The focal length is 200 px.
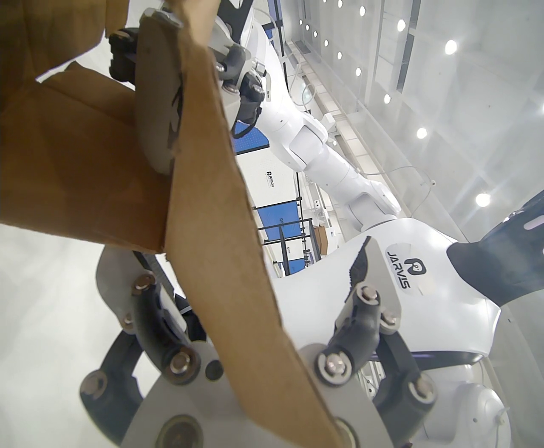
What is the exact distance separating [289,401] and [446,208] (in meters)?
4.870

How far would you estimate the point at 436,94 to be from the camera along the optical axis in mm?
3103

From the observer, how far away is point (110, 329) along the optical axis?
26.5 centimetres

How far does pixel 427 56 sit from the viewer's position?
3006 millimetres

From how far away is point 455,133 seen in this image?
3021 millimetres

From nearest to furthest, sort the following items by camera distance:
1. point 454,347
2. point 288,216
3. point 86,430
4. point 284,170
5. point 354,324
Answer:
point 354,324, point 86,430, point 454,347, point 284,170, point 288,216

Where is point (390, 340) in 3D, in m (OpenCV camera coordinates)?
(0.049, 0.042, 0.074)

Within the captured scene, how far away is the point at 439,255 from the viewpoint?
1.165ft

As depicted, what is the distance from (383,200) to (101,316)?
0.581 metres

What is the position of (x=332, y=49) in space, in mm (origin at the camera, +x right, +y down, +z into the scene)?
(1971, -4812, 5211)

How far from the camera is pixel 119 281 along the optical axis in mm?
80

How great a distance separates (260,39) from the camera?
0.751ft

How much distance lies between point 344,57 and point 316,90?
3.382 ft

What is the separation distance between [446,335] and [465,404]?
11.1 centimetres

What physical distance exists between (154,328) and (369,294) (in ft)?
0.269

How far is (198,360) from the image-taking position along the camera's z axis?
0.188ft

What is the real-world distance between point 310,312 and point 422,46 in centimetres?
480.5

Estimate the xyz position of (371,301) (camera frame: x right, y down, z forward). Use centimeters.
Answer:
(4.5, 2.9, 8.0)

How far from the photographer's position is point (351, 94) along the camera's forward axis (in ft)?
16.811

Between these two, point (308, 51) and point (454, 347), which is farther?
point (308, 51)

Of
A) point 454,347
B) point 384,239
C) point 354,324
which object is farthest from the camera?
point 384,239

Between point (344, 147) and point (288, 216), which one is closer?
point (288, 216)

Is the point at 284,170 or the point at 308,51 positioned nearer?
the point at 284,170
